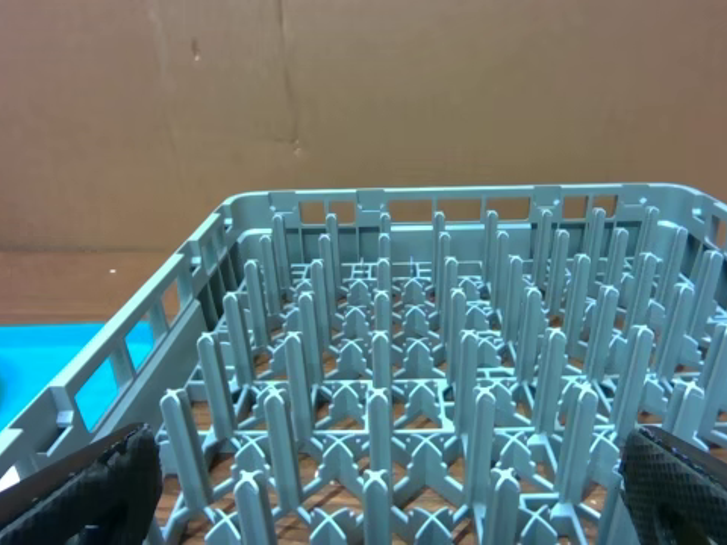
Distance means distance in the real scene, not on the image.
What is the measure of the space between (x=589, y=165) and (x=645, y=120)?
0.254ft

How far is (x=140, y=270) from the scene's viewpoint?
0.625 m

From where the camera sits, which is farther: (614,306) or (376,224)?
(376,224)

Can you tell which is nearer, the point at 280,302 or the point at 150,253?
the point at 280,302

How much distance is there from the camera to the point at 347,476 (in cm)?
30.4

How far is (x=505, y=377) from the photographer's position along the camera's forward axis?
0.371 m

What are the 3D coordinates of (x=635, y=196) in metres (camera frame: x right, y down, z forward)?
(0.295, -0.083, 0.514)

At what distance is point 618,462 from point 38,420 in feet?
0.981

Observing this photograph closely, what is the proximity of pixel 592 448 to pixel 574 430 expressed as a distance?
0.117ft

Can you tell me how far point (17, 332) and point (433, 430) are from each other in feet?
1.350

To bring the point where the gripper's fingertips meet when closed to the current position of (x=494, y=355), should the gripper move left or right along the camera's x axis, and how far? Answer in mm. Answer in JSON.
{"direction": "right", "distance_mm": 103}

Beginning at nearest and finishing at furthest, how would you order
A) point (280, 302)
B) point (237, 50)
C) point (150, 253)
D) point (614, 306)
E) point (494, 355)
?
point (614, 306) < point (494, 355) < point (280, 302) < point (237, 50) < point (150, 253)

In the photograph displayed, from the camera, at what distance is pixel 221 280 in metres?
0.472

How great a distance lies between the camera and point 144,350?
0.453m

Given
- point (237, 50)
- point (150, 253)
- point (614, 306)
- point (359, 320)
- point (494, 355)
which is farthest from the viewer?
point (150, 253)

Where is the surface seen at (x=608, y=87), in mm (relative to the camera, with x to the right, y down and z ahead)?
(277, -210, 536)

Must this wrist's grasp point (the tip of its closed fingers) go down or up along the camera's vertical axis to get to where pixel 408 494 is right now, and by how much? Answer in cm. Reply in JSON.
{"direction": "down", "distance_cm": 9.9}

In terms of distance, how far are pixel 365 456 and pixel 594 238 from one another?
0.356 m

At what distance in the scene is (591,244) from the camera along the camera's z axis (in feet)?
1.705

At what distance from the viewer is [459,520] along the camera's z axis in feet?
0.908

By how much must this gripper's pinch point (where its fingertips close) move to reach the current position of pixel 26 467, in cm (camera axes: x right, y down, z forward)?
(-15.5, 5.3, 13.2)

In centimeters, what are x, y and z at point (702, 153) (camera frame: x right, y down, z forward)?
(40.3, -14.1, 55.7)

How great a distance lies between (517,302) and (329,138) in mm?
307

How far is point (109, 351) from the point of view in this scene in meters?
0.290

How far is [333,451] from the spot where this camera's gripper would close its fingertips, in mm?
225

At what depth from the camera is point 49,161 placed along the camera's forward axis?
2.084ft

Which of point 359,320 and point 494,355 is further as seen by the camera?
point 359,320
